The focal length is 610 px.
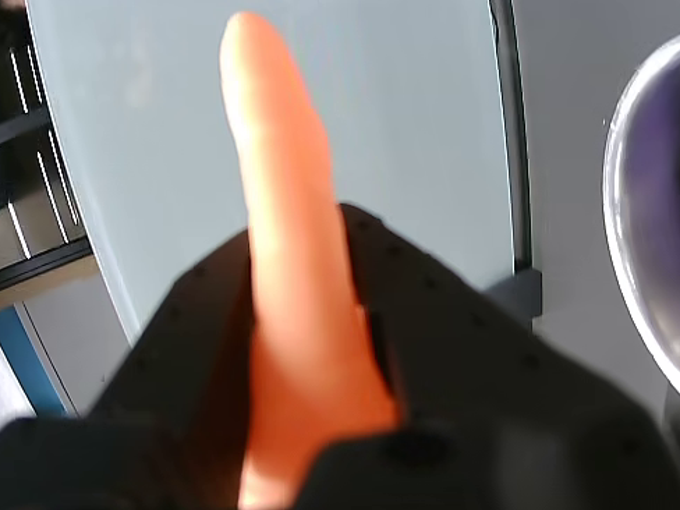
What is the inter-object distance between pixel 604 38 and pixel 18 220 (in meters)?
3.590

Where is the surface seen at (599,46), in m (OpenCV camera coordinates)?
(0.194, -0.159, 0.395)

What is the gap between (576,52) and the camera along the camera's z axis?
0.422 metres

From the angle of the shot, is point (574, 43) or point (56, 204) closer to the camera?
point (574, 43)

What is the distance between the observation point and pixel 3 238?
315.6cm

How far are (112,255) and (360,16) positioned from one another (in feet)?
0.877

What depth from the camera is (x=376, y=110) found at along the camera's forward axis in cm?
47.6

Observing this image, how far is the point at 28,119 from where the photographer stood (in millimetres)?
2688

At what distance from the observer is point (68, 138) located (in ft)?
1.294

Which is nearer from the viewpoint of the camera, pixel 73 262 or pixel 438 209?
pixel 438 209

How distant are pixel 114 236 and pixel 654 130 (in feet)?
1.238

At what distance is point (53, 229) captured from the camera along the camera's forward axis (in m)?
3.178

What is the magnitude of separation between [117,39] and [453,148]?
0.965 ft

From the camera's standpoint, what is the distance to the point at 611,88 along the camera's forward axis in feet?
1.311

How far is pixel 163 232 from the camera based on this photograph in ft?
1.459

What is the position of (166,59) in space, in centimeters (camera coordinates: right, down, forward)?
(-12.6, -14.2, 40.2)
